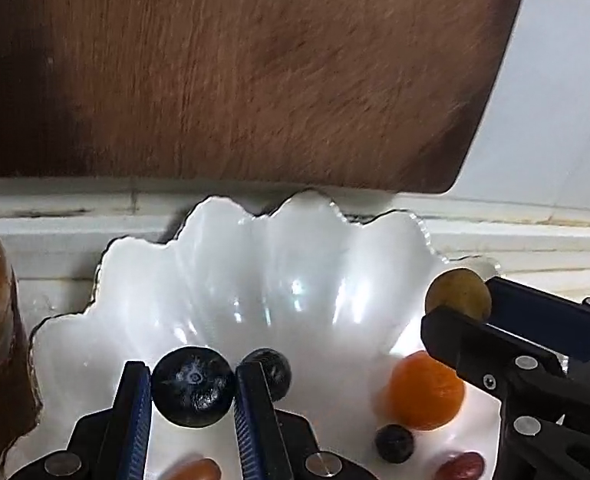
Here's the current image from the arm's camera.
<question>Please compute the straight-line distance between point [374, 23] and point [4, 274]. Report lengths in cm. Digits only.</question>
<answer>19.1</answer>
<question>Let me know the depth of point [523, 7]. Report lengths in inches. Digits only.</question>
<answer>9.2</answer>
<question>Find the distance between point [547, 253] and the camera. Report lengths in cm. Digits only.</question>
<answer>38.7</answer>
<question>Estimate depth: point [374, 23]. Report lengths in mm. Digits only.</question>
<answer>197</answer>
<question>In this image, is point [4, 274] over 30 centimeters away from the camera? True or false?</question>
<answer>false</answer>
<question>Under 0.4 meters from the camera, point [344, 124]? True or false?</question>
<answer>true</answer>
